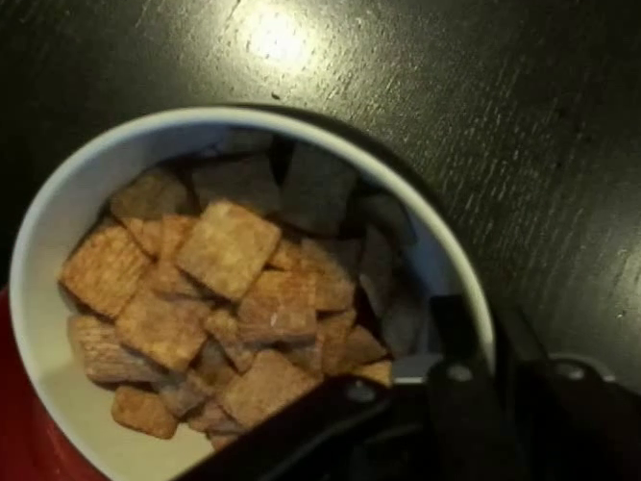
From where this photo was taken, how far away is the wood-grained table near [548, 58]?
approx. 29.8 centimetres
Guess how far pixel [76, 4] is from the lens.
approx. 28.4 centimetres
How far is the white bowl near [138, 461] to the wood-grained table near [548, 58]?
approx. 22.6 centimetres
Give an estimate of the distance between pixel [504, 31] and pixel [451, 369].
approx. 21.0 centimetres
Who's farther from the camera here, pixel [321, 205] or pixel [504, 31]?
pixel [504, 31]
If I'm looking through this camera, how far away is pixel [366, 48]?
approx. 29.2 centimetres
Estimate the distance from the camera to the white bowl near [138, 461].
approx. 19.3 centimetres
